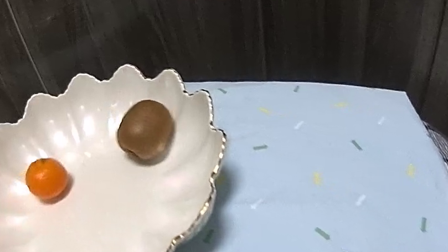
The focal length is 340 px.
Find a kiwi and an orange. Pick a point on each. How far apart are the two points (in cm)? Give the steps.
Kiwi: pixel (147, 124), depth ~ 32.7 cm
Orange: pixel (46, 174), depth ~ 31.0 cm
Offset across the image ~ 11.6 cm
Depth offset = 32.7 - 31.0 = 1.7 cm
Straight-line distance = sqrt(offset across the image**2 + depth offset**2) = sqrt(11.6**2 + 1.7**2) = 11.7 cm
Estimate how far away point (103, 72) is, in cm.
55.3
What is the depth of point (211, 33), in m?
0.62
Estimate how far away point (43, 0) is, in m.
0.42
